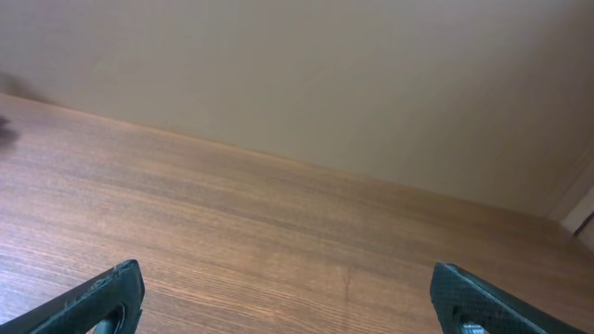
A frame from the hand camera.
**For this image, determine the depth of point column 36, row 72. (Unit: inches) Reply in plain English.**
Maybe 24.4 in.

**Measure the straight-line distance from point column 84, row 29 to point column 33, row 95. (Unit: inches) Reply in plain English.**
They're about 8.3 in apart.

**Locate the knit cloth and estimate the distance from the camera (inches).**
I'd need a view that shows the knit cloth, and this one doesn't.

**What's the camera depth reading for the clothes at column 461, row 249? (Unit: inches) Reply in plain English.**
I don't see the clothes anywhere in the frame.

